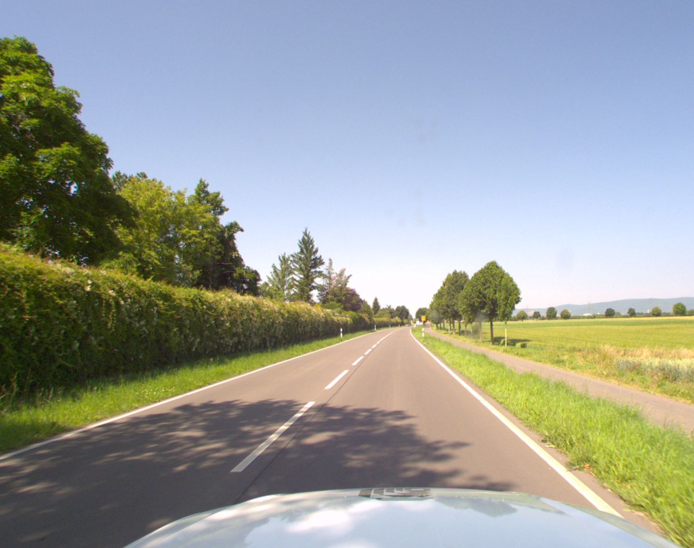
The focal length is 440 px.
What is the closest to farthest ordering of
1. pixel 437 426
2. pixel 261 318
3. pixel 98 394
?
pixel 437 426, pixel 98 394, pixel 261 318

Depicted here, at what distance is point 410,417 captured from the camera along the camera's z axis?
675cm

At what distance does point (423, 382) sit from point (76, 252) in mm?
13472

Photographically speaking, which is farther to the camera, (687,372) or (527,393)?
(687,372)

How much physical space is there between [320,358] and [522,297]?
31338 mm

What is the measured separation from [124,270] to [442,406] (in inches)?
489

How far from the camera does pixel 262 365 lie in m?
17.0

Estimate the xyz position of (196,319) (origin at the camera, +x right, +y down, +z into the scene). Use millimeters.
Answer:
(-5429, 1717, 16698)

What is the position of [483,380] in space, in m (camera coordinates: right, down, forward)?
(3.22, 2.46, 9.83)

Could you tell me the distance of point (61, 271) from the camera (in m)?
11.1

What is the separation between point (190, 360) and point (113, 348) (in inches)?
157

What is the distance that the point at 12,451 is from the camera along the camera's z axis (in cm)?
601

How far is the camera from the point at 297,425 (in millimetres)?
6494

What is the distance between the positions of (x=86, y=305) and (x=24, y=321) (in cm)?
191

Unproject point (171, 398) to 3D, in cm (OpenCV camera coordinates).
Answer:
(-389, 278, 1004)

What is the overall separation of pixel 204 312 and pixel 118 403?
891 centimetres

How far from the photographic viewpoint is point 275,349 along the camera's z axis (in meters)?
24.7

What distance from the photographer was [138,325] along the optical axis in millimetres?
13440

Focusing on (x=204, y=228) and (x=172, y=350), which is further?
(x=204, y=228)

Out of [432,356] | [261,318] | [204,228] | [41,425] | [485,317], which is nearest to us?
[41,425]

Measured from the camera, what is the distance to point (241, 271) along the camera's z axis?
31.4 meters

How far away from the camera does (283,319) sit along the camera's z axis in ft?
94.3

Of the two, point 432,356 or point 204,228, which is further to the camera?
point 204,228
